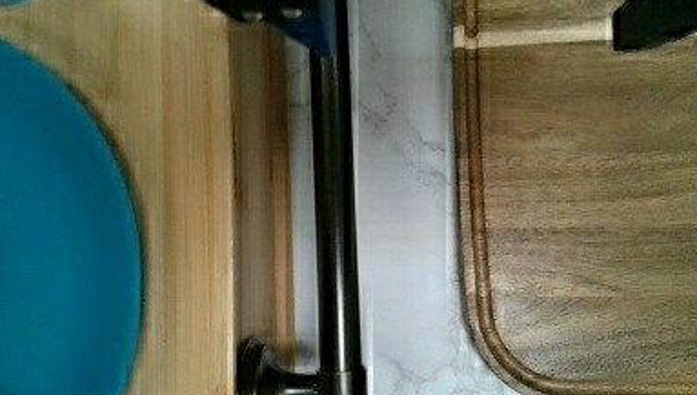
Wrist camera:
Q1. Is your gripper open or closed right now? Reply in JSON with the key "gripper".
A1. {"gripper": "open"}

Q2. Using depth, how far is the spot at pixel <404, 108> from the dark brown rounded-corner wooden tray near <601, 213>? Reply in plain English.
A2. The estimated distance from the dark brown rounded-corner wooden tray near <601, 213> to the spot at pixel <404, 108> is 5.5 in.

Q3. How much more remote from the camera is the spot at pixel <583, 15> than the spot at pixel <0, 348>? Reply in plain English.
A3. Compared with the spot at pixel <0, 348>, the spot at pixel <583, 15> is farther from the lens by 3.9 in.

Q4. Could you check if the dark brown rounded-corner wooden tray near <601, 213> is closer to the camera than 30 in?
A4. yes

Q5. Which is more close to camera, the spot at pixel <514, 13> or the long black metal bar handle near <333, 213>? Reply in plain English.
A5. Between the long black metal bar handle near <333, 213> and the spot at pixel <514, 13>, the nearer to the camera turns out to be the long black metal bar handle near <333, 213>.

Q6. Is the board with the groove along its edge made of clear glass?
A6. No, it's made of wood.

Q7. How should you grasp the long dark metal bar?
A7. Close your fingers across its narrow width.

